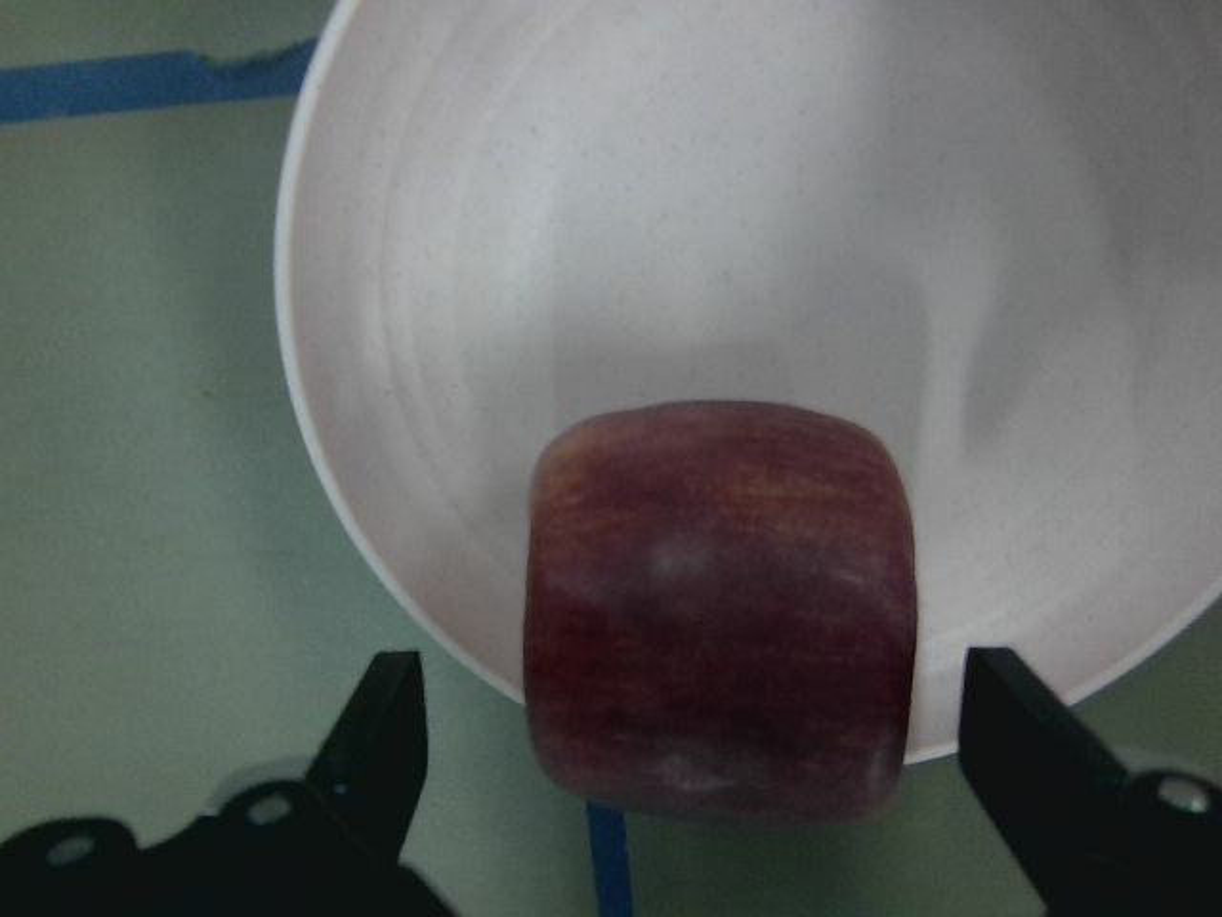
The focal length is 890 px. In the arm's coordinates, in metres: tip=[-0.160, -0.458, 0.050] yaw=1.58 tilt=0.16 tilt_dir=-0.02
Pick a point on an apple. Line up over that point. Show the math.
Apple: pixel (718, 635)
Spot straight below the gripper: (690, 672)
Error right in the picture ≈ 0.003 m
Error up in the picture ≈ 0.023 m
Picture right, in the arm's axes = (cos(yaw), sin(yaw)) = (cos(1.58), sin(1.58)) = (-0.009, 1.000)
Picture up, in the arm's axes = (-sin(yaw), cos(yaw)) = (-1.000, -0.009)
Move = error right × picture right + error up × picture up = 0.003 × (-0.009, 1.000) + 0.023 × (-1.000, -0.009) = (-0.023, 0.003) m
Target = tip + move = (-0.160, -0.458) + (-0.023, 0.003) = (-0.183, -0.455) m
Length of the move = √((-0.023)² + 0.003²) = 0.023 m
Lined up before the move (within 0.02 m)? 0.023 ≥ 0.02, so no
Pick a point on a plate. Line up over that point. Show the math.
Plate: pixel (930, 224)
Spot straight below the gripper: (690, 672)
Error right in the picture ≈ 0.050 m
Error up in the picture ≈ 0.072 m
Picture right, in the arm's axes = (cos(yaw), sin(yaw)) = (cos(1.58), sin(1.58)) = (-0.009, 1.000)
Picture up, in the arm's axes = (-sin(yaw), cos(yaw)) = (-1.000, -0.009)
Move = error right × picture right + error up × picture up = 0.050 × (-0.009, 1.000) + 0.072 × (-1.000, -0.009) = (-0.072, 0.049) m
Target = tip + move = (-0.160, -0.458) + (-0.072, 0.049) = (-0.232, -0.409) m
Length of the move = √((-0.072)² + 0.049²) = 0.087 m
Lined up before the move (within 0.02 m)? 0.087 ≥ 0.02, so no
